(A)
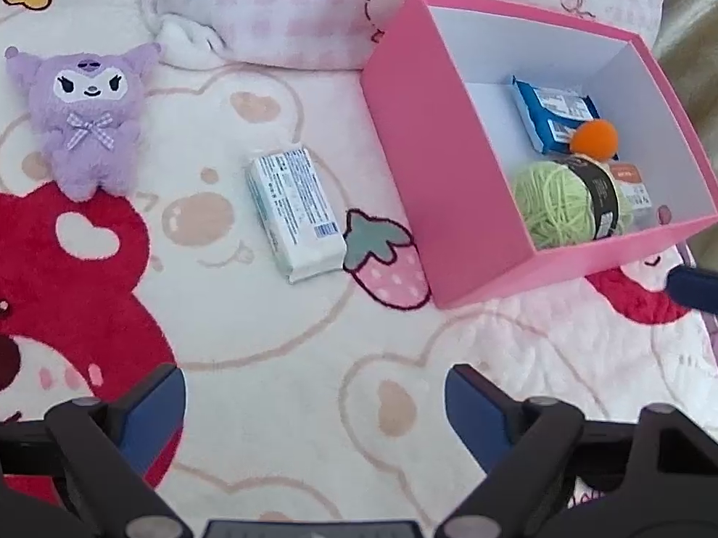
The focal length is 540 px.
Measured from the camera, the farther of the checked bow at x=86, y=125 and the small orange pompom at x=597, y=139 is the small orange pompom.
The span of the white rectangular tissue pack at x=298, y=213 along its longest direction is 0.088 meters.
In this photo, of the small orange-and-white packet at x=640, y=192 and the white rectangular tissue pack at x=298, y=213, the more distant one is the small orange-and-white packet.
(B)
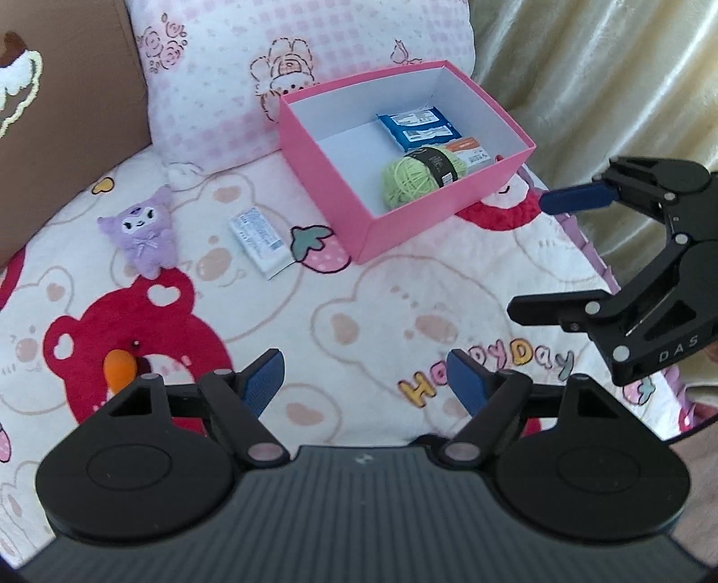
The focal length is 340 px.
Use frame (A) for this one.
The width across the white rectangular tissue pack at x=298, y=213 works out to 0.047 meters.
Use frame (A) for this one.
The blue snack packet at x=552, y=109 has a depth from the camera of 0.476 meters.
